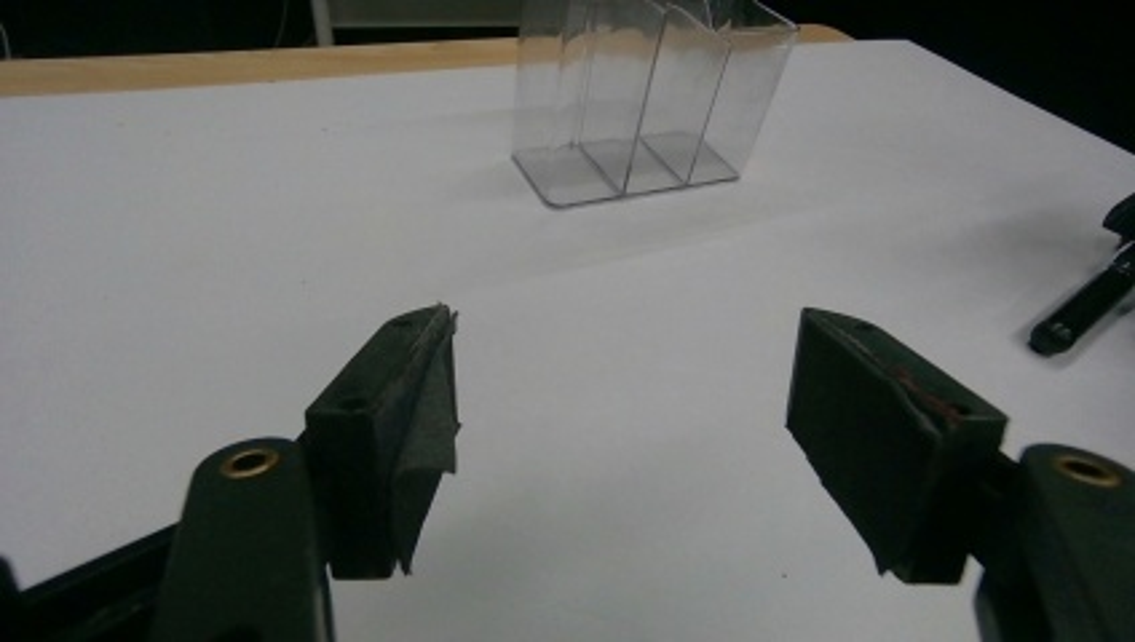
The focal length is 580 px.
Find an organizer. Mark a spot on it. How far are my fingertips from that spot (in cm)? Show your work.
Where the fingertips would meet: pixel (617, 360), depth ≈ 11.4 cm
Organizer: pixel (649, 76), depth ≈ 26.4 cm
Forward = object depth - fingertip depth = 26.4 - 11.4 = 15.0 cm
Right of the fingertips ≈ 2.7 cm
Down from the fingertips ≈ -11.9 cm
Straight-line distance = √(forward² + right² + down²) = √(15.0² + 2.7² + (-11.9)²) = 19.3 cm
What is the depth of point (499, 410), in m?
0.209
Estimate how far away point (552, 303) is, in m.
0.250
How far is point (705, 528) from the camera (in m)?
0.188
